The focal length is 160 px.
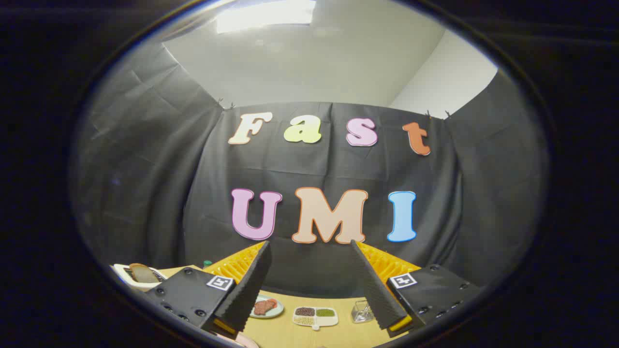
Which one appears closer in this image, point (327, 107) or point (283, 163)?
point (283, 163)

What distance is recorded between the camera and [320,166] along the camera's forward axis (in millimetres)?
743

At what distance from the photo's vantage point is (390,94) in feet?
6.157

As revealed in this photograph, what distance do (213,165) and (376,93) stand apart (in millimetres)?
2340

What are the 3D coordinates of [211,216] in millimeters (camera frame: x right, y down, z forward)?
(-557, 224, 712)

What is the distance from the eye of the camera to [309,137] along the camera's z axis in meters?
0.805

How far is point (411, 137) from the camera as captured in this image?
0.781m

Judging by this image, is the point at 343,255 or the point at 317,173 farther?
the point at 317,173

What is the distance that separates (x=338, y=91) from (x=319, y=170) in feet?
6.053

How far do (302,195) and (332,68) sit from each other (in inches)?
74.66

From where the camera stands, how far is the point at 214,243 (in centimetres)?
66.2

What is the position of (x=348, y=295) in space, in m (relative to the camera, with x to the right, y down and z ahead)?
(0.166, 0.631, 0.547)

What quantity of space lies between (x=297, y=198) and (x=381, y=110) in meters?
0.813

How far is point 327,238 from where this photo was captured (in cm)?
63.9

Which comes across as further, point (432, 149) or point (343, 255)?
point (432, 149)

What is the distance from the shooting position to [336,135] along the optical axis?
31.70 inches

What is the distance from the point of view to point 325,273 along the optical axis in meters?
0.597
